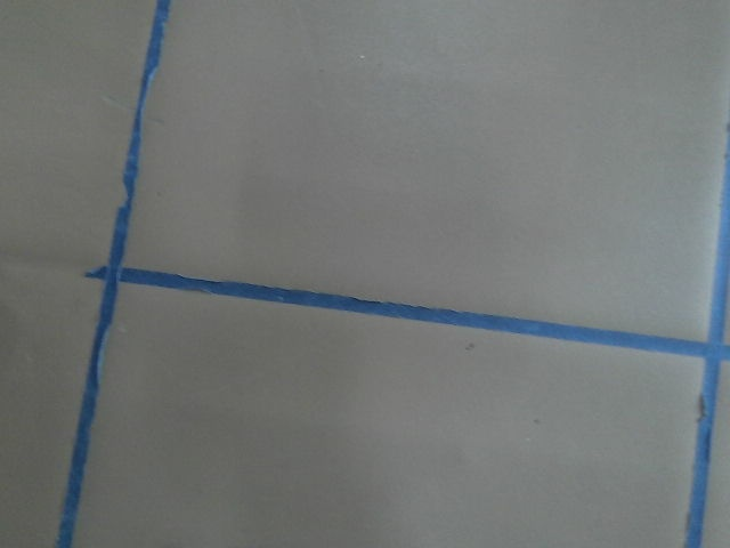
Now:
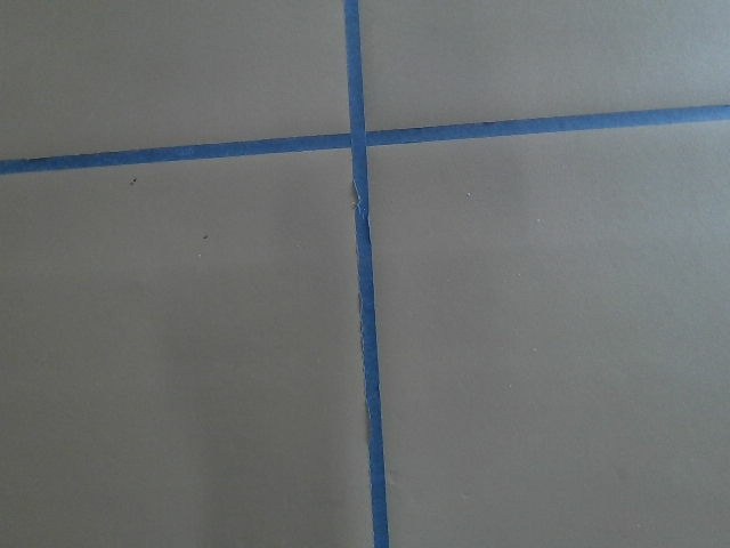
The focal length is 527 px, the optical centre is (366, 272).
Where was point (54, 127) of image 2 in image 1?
[393, 271]
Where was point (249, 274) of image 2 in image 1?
[577, 470]
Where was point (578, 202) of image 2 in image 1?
out of view
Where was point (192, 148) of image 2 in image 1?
[538, 325]
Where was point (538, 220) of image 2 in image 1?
out of view
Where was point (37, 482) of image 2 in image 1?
out of view
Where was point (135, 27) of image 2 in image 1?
[497, 184]
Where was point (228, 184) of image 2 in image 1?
[570, 370]
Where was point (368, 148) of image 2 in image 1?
[722, 363]
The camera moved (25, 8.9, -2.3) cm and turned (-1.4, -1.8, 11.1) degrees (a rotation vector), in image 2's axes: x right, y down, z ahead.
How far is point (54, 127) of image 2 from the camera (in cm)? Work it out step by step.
Match in image 1: (393, 271)
Lens distortion: small
Without the rotation = (393, 271) rotated by (1.4, 1.8, -11.1) degrees = (408, 251)
Parallax in x = 408 - 54 = 354 px
Pixels from centre = 408 - 366 = 42 px
Depth = (focal length · move right - pixels from centre · move ahead) / parallax = (527 · 25 - 42 · (-2.3)) / 354 = (13175 - (-96.6)) / 354 = 13271.6 / 354 = 37.5 cm
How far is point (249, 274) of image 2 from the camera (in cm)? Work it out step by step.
Match in image 1: (577, 470)
Lens distortion: small
Without the rotation = (577, 470) rotated by (1.4, 1.8, -11.1) degrees = (628, 412)
Parallax in x = 628 - 249 = 379 px
Pixels from centre = 628 - 366 = 262 px
Depth = (focal length · move right - pixels from centre · move ahead) / parallax = (527 · 25 - 262 · (-2.3)) / 379 = (13175 - (-602.6)) / 379 = 13777.6 / 379 = 36.4 cm
